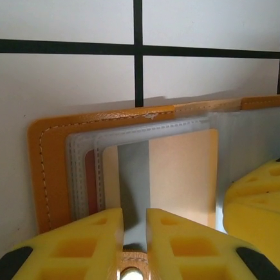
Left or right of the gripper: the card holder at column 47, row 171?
left
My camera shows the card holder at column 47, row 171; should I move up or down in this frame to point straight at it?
up
